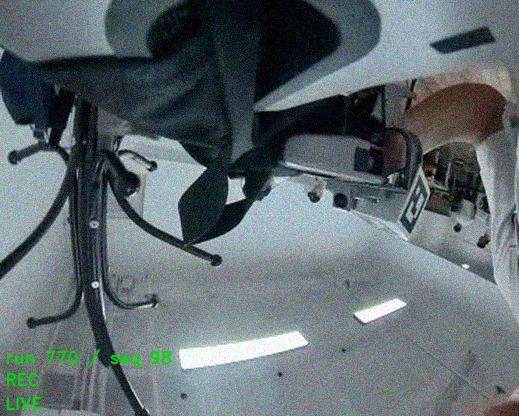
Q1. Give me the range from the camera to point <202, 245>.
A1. 2.70 metres

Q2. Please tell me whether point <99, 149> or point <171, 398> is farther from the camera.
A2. point <171, 398>

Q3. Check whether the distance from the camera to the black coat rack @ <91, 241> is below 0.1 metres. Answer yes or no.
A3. no

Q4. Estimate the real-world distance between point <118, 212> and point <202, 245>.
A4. 1.15 metres

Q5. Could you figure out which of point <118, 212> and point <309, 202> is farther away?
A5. point <309, 202>

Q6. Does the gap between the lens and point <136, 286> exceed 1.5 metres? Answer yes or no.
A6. yes

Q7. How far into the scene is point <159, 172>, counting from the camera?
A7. 2.27 metres

